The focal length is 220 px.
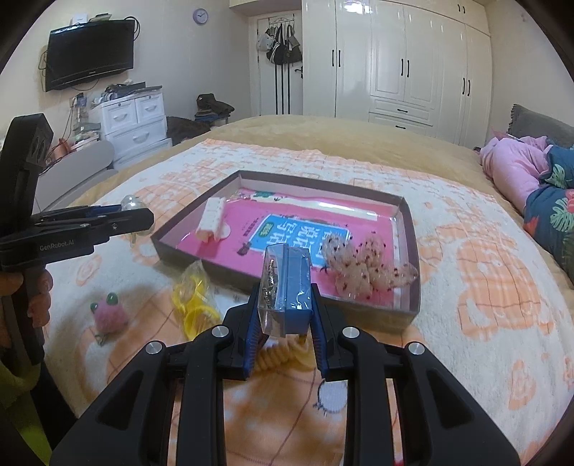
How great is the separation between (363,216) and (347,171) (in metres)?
0.182

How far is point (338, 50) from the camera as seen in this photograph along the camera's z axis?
69.65 inches

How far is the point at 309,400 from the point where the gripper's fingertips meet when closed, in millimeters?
90

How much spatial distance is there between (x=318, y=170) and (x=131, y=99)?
4.716ft

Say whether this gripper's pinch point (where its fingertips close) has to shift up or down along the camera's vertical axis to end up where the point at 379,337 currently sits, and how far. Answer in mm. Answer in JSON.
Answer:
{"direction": "down", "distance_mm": 57}

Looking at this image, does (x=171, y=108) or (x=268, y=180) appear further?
(x=171, y=108)

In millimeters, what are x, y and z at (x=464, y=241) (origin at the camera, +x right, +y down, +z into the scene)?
(296, 9, 273)

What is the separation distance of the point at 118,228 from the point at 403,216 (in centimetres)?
34.7

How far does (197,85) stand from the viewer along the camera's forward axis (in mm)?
1883

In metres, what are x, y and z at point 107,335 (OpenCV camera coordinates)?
(-0.182, 0.103, 0.153)

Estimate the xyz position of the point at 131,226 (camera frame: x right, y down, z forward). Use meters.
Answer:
(-0.122, -0.008, 0.144)

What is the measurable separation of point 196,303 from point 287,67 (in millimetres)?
3362

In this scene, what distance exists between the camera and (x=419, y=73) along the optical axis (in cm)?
158.7

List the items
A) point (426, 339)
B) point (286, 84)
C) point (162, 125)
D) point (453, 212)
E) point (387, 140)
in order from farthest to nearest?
point (286, 84) → point (162, 125) → point (387, 140) → point (453, 212) → point (426, 339)

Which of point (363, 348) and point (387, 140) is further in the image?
point (387, 140)

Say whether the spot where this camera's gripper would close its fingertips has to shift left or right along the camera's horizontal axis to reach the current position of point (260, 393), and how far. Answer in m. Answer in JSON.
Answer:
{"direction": "left", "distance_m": 0.020}

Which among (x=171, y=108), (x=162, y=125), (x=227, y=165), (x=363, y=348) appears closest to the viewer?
(x=363, y=348)

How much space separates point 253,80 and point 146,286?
11.573 ft

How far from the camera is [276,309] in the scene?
9.1cm

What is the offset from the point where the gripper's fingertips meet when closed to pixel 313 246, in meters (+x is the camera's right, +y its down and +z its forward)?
(0.034, -0.023, 0.146)

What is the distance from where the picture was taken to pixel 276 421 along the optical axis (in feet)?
0.380

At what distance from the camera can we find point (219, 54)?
1.952 metres

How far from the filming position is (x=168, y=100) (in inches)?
63.81

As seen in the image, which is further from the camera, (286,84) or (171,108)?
(286,84)

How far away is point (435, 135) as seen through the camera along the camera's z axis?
1926 millimetres

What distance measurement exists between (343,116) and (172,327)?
2670mm

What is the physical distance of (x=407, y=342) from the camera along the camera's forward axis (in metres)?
0.164
